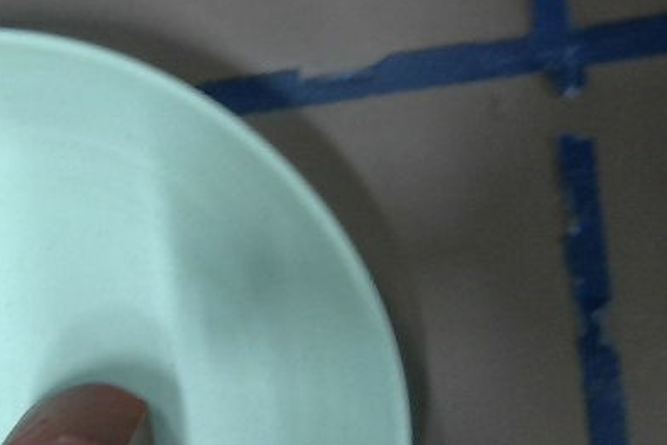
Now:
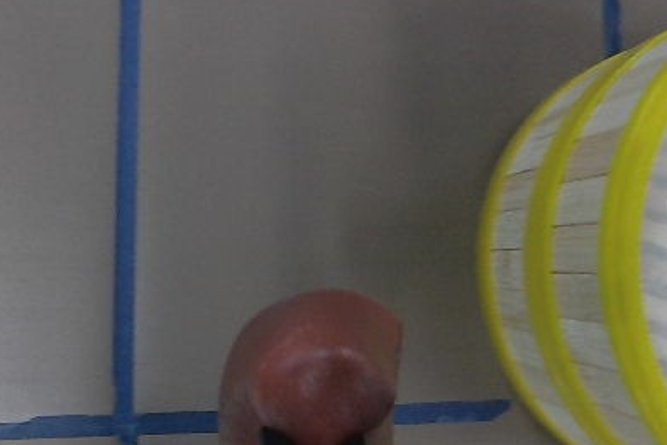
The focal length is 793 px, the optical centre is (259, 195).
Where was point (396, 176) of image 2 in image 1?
out of view
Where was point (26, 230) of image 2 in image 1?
out of view
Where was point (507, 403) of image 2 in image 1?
out of view
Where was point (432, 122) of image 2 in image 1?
out of view
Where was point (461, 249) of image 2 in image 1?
out of view
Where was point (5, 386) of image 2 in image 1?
[328, 5]
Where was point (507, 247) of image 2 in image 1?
out of view
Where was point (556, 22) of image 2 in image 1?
out of view
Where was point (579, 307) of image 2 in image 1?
out of view
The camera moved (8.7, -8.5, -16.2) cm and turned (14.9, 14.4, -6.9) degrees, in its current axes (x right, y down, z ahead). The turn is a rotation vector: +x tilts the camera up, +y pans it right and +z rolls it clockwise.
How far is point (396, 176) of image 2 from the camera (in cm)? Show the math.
In image 1: out of view, so can't triangulate
Depth by eye ≈ 39.2 cm
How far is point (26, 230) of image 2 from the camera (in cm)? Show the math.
In image 1: out of view, so can't triangulate
Depth by eye ≈ 37.6 cm
